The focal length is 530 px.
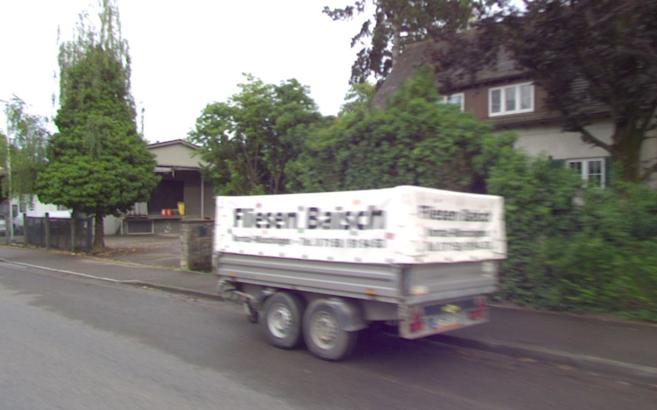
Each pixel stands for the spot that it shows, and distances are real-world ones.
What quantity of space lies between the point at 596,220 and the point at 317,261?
435 centimetres

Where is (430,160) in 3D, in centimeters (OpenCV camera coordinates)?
(181, -76, 935)

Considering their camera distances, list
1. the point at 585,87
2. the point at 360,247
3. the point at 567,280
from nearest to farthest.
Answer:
the point at 360,247 → the point at 567,280 → the point at 585,87

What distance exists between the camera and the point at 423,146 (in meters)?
9.33

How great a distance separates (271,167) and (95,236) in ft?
35.4

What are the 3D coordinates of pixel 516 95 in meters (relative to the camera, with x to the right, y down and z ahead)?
(6.50, -3.66, 18.02)

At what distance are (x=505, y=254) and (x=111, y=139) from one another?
1798cm

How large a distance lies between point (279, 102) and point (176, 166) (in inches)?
1060

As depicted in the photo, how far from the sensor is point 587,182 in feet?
26.0

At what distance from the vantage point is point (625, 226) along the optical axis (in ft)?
23.7

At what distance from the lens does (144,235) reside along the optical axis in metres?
38.7

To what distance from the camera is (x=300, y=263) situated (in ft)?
19.4

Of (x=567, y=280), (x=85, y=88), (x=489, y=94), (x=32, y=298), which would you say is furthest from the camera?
(x=85, y=88)

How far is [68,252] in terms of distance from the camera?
22445mm

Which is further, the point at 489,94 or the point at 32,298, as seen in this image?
the point at 489,94

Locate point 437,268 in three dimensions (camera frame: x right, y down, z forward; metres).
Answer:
(1.06, 0.60, 5.09)

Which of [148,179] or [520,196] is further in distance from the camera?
[148,179]

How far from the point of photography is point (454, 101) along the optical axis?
955cm

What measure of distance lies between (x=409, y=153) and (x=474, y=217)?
4.19 meters

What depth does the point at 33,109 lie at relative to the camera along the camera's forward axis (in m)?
20.4

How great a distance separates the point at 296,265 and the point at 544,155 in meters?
4.47

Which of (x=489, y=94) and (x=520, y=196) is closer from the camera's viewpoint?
(x=520, y=196)

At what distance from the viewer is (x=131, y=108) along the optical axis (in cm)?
2155
